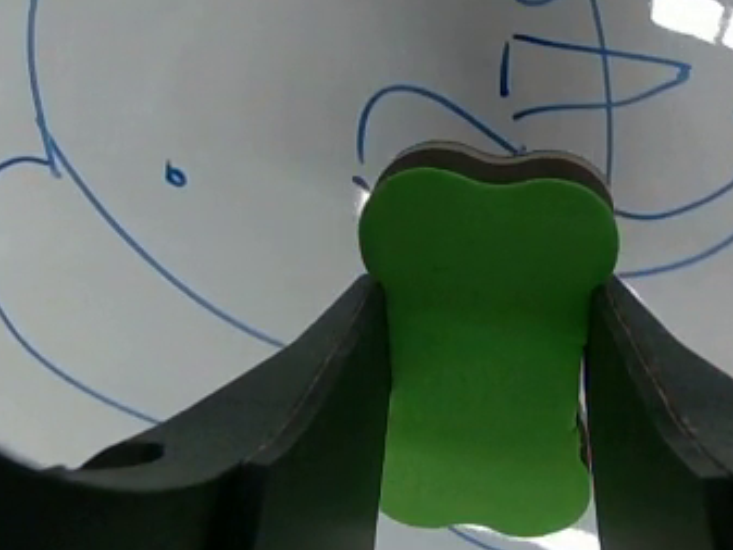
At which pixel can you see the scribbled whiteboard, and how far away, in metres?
(231, 31), 0.189 metres

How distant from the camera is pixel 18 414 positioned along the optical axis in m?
0.24

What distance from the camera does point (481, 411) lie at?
141mm

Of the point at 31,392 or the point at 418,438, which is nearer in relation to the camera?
the point at 418,438

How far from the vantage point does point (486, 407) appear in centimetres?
14.0

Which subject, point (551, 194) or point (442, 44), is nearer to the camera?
point (551, 194)

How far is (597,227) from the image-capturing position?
126mm

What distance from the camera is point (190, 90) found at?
196 mm

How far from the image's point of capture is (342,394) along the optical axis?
10.0cm

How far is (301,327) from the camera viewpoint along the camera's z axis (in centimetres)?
21.5

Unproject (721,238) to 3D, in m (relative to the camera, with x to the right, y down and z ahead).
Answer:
(0.079, -0.008, 0.181)

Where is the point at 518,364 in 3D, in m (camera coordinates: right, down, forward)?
(0.025, 0.014, 0.137)

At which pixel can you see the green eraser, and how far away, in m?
(483, 335), 0.136 m

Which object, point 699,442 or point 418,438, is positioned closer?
point 699,442

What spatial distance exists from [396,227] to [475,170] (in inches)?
0.59

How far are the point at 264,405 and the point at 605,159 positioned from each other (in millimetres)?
114

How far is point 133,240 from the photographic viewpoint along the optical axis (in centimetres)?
21.3

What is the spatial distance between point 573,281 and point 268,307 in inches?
3.98

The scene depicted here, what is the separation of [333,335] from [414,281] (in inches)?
0.91
